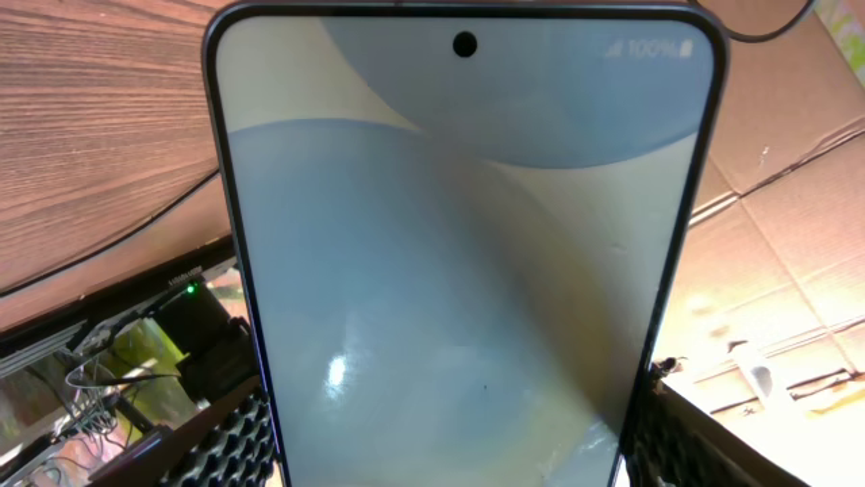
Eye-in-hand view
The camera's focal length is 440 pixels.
In its own frame, the gripper should go toward the phone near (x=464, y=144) by 0.6 cm to the right and 5.6 cm up.
